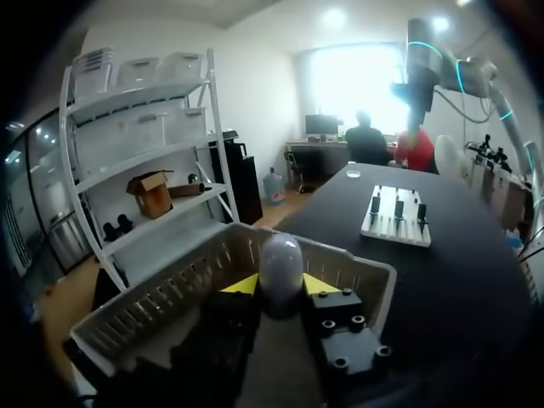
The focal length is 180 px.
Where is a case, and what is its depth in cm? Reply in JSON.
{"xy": [280, 268], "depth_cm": 9.1}
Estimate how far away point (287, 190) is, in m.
2.75
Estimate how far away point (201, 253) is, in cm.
24.4
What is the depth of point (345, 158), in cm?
253.3
